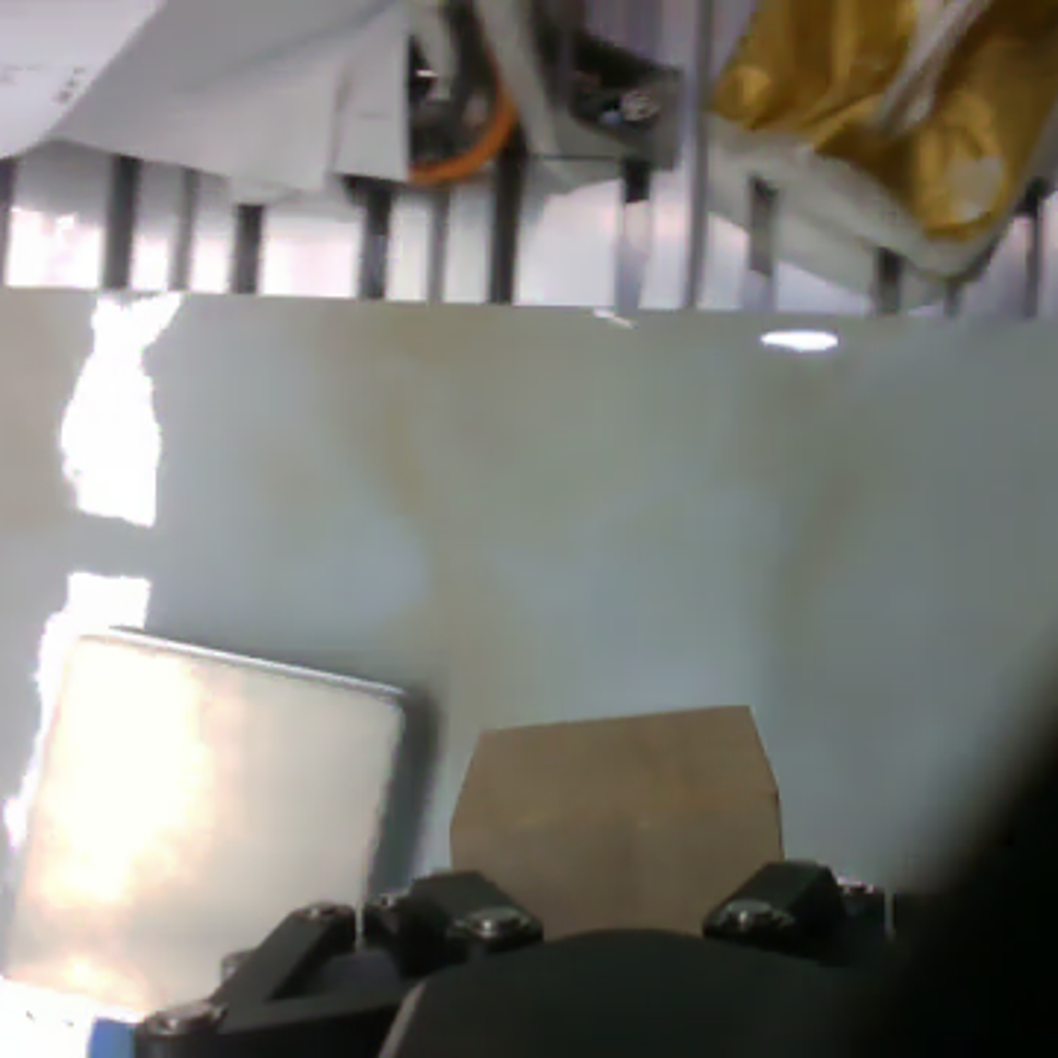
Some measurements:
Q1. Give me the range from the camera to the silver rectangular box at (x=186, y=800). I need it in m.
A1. approx. 0.395 meters

